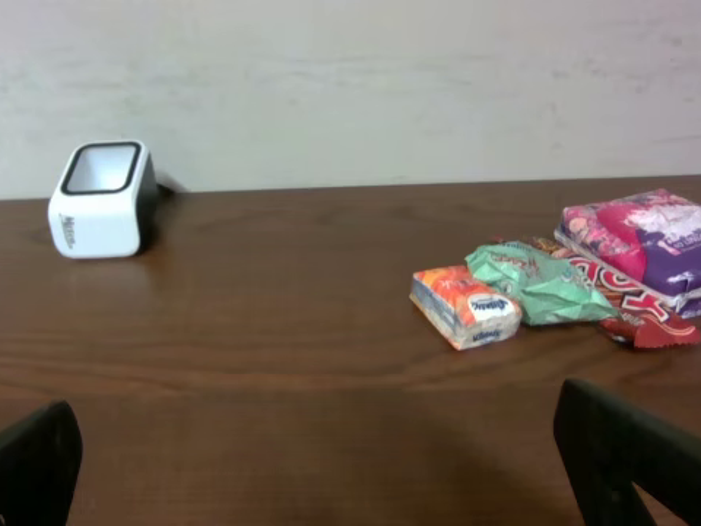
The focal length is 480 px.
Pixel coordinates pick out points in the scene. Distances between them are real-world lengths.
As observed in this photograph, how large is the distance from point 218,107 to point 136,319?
0.286 m

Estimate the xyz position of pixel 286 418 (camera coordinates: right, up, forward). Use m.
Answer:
(-0.041, -0.099, 0.299)

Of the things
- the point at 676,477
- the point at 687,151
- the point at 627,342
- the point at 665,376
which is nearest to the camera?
the point at 676,477

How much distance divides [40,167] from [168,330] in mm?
365

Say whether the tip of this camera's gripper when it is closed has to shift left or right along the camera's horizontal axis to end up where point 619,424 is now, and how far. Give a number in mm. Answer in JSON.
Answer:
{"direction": "right", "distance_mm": 53}

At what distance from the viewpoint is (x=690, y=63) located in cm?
56.6

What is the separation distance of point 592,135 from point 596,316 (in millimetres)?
326

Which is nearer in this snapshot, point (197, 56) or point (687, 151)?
point (197, 56)

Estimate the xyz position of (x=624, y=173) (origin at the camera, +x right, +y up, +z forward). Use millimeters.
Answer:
(343, 113, 629)

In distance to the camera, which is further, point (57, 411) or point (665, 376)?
point (665, 376)

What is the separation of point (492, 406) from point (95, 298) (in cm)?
33.5

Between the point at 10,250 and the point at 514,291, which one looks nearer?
the point at 514,291

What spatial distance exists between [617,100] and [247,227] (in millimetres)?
454

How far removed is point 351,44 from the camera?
0.523m

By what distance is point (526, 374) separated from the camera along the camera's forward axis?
337 mm

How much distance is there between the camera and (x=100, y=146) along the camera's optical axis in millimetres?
489

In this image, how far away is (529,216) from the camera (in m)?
0.543

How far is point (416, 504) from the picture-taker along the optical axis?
0.254m

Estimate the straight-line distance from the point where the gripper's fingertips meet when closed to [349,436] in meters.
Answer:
0.207

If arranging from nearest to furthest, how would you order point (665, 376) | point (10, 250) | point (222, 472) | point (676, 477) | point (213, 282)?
point (676, 477)
point (222, 472)
point (665, 376)
point (213, 282)
point (10, 250)

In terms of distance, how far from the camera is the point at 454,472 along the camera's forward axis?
27.1cm

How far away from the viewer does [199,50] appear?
20.19 inches

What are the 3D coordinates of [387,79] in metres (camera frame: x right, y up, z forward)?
(0.041, 0.209, 0.546)

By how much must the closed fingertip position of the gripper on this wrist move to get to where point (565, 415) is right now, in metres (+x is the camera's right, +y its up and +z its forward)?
(0.051, 0.005, 0.002)

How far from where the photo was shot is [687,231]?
39.0 centimetres

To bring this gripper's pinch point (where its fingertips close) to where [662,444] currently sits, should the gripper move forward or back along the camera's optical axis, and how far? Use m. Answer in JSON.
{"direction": "back", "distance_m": 0.022}

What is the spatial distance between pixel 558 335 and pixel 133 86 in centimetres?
50.7
